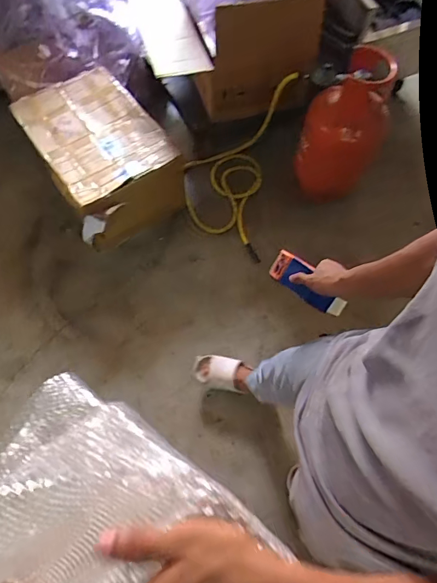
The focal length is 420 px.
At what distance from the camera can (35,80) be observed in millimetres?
1649

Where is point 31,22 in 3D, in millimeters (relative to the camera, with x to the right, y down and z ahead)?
(-752, -1082, 1707)

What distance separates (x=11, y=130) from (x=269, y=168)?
3.945 ft

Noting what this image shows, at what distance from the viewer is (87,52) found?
1717mm

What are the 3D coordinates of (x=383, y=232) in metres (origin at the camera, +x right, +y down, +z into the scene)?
(0.672, -0.240, 1.733)

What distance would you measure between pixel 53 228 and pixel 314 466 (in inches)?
55.41

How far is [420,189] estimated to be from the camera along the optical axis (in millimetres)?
1680

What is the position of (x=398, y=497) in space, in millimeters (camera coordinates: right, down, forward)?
(151, 172, 355)

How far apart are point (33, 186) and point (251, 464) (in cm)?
148.3

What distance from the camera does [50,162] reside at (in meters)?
1.533

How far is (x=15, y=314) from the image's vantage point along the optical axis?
1.516 metres

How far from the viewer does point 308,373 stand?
73.9cm

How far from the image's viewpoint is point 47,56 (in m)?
1.691

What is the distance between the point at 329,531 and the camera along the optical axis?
1.814 feet

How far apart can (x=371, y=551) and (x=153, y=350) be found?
1.129 metres

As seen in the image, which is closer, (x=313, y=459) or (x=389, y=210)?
(x=313, y=459)

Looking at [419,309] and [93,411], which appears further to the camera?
[93,411]

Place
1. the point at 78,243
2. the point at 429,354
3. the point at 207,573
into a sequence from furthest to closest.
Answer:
1. the point at 78,243
2. the point at 429,354
3. the point at 207,573

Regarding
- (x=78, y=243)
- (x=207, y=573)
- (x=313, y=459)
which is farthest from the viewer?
(x=78, y=243)

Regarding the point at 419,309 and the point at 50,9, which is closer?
the point at 419,309

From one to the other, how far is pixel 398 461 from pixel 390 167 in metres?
1.535

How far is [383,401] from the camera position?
412 mm

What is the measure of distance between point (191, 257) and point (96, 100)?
2.343 ft
